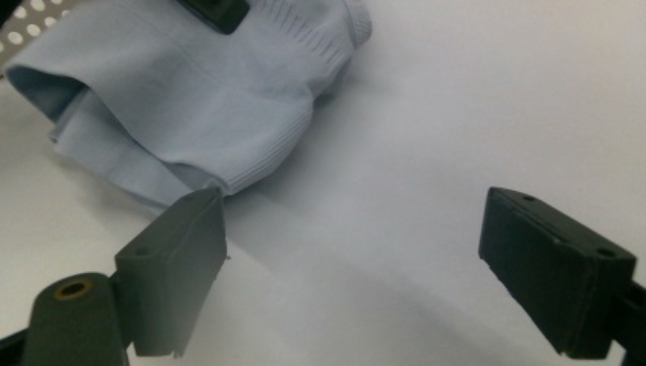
> Checking: how far is the surface at (307, 70) from my camera right now?
Options: 26.4 cm | 18.0 cm | 12.2 cm | 8.3 cm
18.0 cm
> Is it the case that the surface at (291, 227) is closer to the camera than the surface at (572, 246)?
Options: No | Yes
No
> From this vantage point, how far off is the surface at (284, 339)?
Options: 30.2 cm | 12.9 cm | 19.7 cm
12.9 cm
> Camera distance of the surface at (188, 64)?
Options: 31.8 cm | 57.2 cm | 17.7 cm
17.7 cm
> What's the distance to the surface at (614, 141) from the camera position?
Options: 17.5 cm | 29.9 cm | 5.9 cm | 10.2 cm
17.5 cm
> If I drew a straight line from the surface at (572, 246) to the surface at (188, 64), how long would it be?
Options: 9.8 cm | 18.2 cm
18.2 cm
> How much distance separates the camera from the surface at (98, 130)?
Options: 15.8 cm | 27.0 cm
15.8 cm
